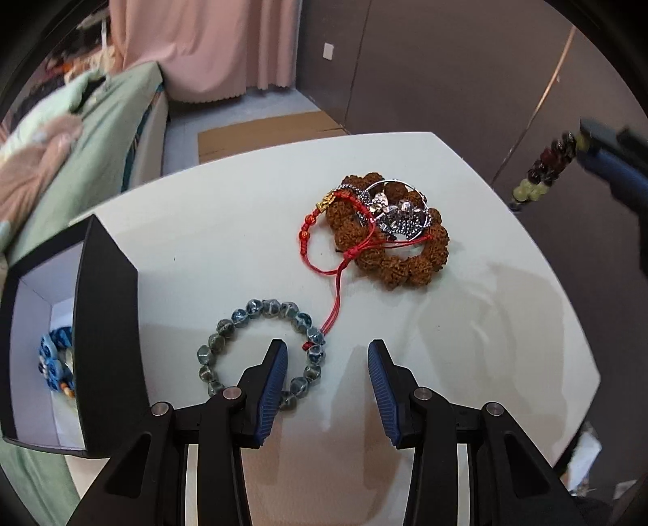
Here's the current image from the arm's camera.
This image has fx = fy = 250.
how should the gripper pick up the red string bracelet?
Pinch it gently by the cord and lift slowly, since it lies over the brown beaded bracelet and could snag.
Which is at a greater distance from the camera, the spot at pixel <199, 316> or the point at <227, 227>?
the point at <227, 227>
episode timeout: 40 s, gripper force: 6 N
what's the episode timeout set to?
The episode timeout is 40 s.
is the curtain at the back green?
No, it's pink.
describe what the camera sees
A gripper's two jaws face a white tabletop holding several bracelets and an open box, with a bed and a pink curtain in the background.
